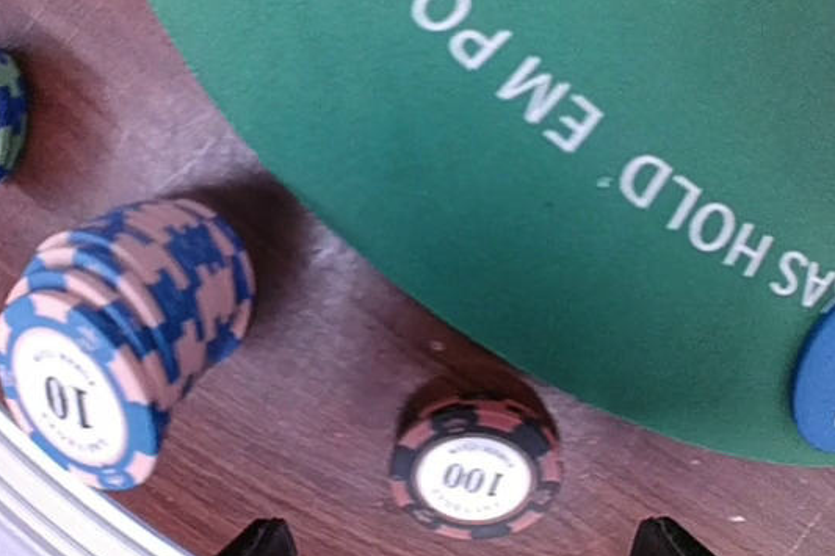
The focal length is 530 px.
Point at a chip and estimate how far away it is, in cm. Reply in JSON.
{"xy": [475, 461], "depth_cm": 11.5}
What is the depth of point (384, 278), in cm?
11.4
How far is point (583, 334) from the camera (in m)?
0.112
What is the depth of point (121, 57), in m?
0.102
